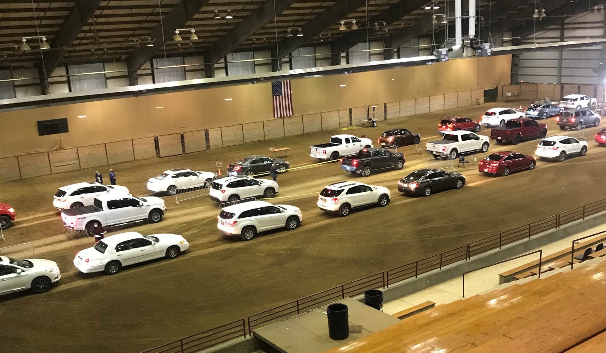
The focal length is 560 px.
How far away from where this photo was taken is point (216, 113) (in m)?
39.8

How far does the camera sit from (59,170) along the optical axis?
3388cm

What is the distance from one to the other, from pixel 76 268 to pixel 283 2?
17869mm

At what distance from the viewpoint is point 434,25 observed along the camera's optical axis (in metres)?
44.6

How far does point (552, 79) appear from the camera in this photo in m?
55.3

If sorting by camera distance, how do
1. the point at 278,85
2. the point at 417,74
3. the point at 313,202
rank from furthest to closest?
the point at 417,74 > the point at 278,85 > the point at 313,202

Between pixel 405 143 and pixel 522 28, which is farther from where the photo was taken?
pixel 522 28

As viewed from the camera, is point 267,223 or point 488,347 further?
point 267,223

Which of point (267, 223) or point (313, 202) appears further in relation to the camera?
point (313, 202)

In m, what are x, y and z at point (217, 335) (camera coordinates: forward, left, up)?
(14.12, 2.16, -3.99)

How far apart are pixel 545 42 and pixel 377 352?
52.9m

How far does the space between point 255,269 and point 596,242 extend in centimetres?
1109

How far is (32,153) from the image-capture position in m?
33.4

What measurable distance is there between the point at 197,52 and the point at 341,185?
63.5 feet

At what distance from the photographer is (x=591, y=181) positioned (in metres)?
26.8

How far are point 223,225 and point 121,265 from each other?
13.0ft

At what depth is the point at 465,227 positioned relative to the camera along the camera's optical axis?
2117 cm

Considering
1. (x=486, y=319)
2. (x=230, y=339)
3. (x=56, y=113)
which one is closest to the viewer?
(x=486, y=319)

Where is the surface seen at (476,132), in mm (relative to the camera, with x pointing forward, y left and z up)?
(40562, -12494, 3158)

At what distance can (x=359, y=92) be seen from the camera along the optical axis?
4669 cm

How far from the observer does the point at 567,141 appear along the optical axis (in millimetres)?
31750

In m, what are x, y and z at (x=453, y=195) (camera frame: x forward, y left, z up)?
(25.73, -6.89, -0.87)

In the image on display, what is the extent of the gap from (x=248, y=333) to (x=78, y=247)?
32.4ft
